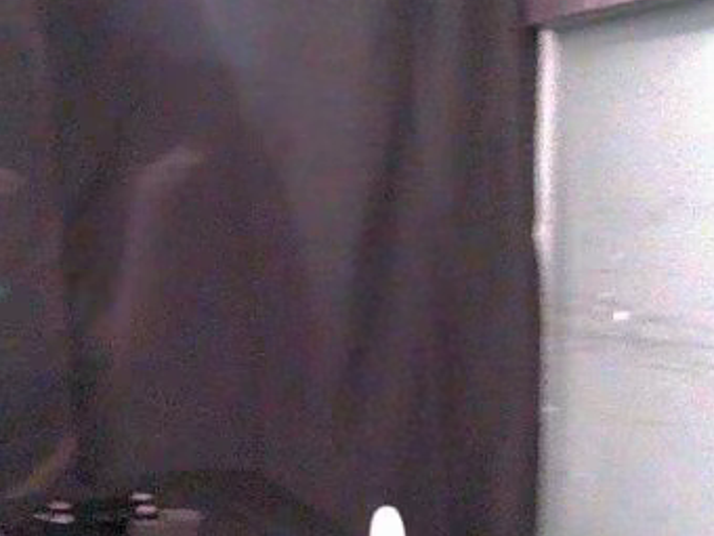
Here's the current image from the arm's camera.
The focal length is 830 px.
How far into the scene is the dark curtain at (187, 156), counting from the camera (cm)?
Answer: Estimated at 82.9 centimeters.
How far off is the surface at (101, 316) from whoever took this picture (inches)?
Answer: 32.2 inches or so.
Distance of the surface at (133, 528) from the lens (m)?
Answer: Maybe 0.411 meters.
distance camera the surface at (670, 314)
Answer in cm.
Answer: About 79.7 centimeters from the camera.
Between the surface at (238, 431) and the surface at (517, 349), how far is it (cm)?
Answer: approx 31.4 centimeters
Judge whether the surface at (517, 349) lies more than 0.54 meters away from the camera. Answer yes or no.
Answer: Yes
